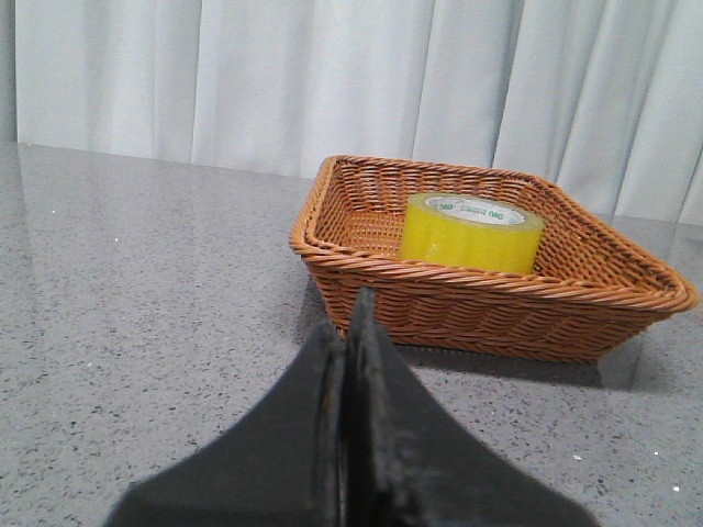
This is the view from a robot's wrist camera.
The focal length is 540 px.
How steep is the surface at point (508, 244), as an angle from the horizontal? approx. 86°
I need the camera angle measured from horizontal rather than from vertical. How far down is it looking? approx. 21°
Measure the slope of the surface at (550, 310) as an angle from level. approx. 55°
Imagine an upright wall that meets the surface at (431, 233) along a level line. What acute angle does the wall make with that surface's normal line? approx. 85°
